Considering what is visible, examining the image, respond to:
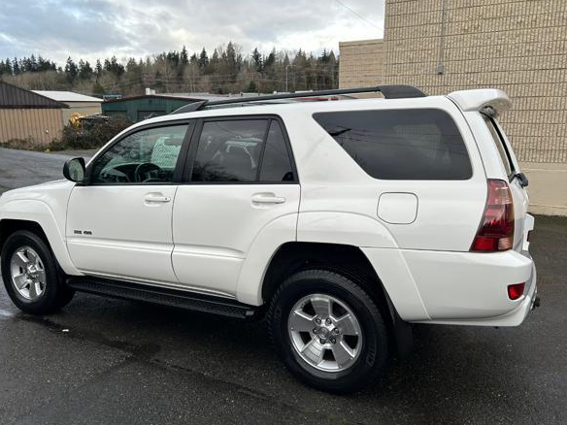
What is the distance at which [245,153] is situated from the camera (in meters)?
3.49

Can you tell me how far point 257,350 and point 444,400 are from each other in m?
1.43

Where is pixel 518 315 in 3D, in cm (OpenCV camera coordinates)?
(137, 60, 286)

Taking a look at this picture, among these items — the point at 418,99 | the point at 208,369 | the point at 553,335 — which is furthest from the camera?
the point at 553,335

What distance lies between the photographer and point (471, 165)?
2.80m

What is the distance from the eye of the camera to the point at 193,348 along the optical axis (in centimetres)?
388

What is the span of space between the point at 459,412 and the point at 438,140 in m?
1.70

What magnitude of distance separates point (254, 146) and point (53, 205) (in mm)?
2031

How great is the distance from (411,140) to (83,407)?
2.65 meters

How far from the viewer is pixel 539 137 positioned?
28.7 ft

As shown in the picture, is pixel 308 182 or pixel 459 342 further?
pixel 459 342

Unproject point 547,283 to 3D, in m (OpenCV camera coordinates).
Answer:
(3.01, 0.82, 5.61)

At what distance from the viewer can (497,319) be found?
286cm

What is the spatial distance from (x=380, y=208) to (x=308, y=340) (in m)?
1.08

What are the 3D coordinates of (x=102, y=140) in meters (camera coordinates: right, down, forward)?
(-12.82, -5.12, 34.09)

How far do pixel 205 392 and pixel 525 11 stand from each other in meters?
8.45

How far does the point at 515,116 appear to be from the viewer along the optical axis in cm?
885

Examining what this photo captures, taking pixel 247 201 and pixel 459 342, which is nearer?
pixel 247 201

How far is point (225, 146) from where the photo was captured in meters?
3.59

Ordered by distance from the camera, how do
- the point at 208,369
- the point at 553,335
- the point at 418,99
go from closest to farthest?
the point at 418,99
the point at 208,369
the point at 553,335

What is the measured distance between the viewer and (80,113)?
2327 inches

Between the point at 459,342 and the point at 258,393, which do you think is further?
the point at 459,342

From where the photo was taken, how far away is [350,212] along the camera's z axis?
300 cm
